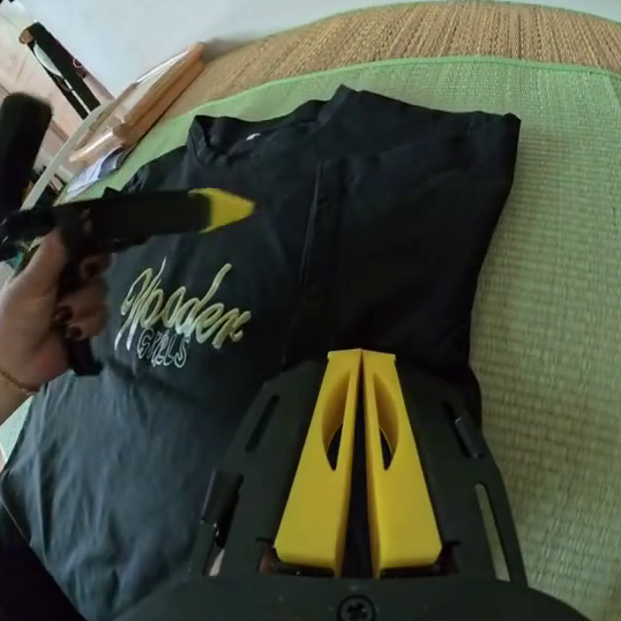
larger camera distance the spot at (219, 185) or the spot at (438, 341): The spot at (219, 185).
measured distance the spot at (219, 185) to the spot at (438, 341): 31 cm.
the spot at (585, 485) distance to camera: 11 cm.
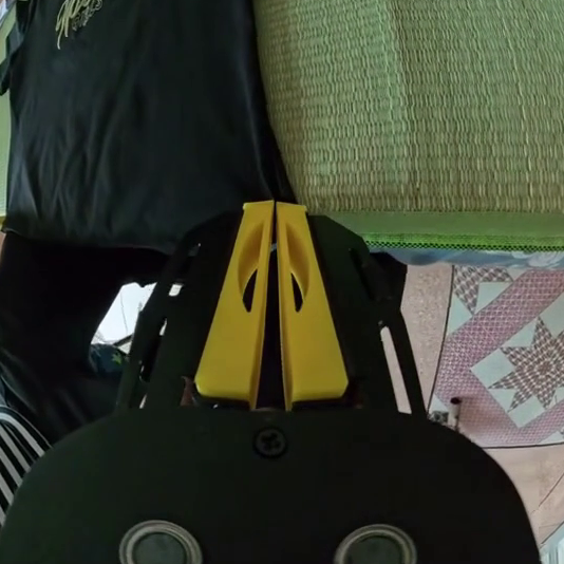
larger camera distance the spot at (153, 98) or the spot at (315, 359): The spot at (153, 98).
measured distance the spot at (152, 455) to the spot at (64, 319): 50 cm.
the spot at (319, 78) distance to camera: 17 cm.
